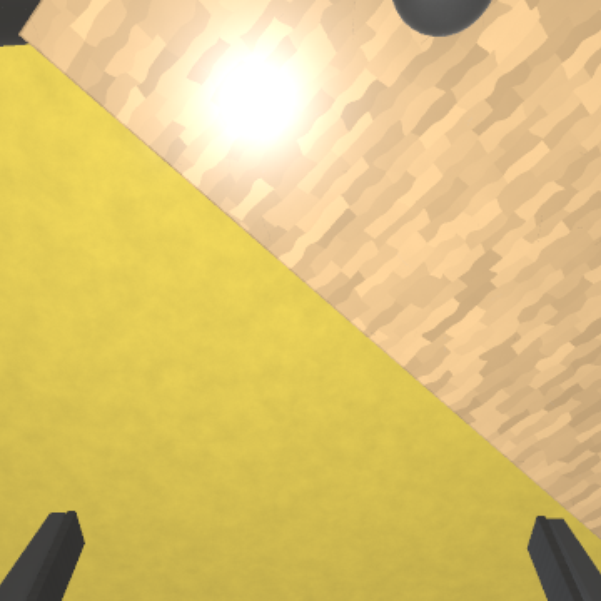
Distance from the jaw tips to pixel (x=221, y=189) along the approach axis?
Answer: 34.9 cm
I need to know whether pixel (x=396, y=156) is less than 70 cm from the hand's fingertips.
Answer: yes
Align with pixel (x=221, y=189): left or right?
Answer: left
